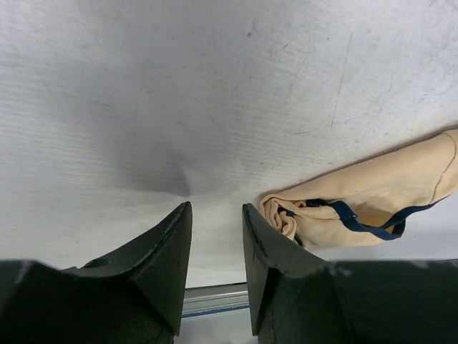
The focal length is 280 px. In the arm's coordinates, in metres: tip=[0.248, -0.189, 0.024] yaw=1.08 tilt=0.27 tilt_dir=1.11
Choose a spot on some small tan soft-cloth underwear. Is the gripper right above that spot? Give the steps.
Small tan soft-cloth underwear: pixel (379, 188)
Spot straight below the gripper: (212, 188)
Offset right in the image ~ 0.109 m
Offset up in the image ~ -0.022 m
Image right, in the arm's axes = (cos(yaw), sin(yaw)) = (cos(1.08), sin(1.08)) = (0.471, 0.882)
Image up, in the arm's axes = (-sin(yaw), cos(yaw)) = (-0.882, 0.471)
Move = offset right * image right + offset up * image up = 0.109 * (0.471, 0.882) + (-0.022) * (-0.882, 0.471) = (0.071, 0.086) m
New position = tip + move = (0.248, -0.189) + (0.071, 0.086) = (0.319, -0.103) m
Distance to move = sqrt(0.071**2 + 0.086**2) = 0.112 m
Lined up (within 0.02 m)? 0.112 >= 0.02, so no
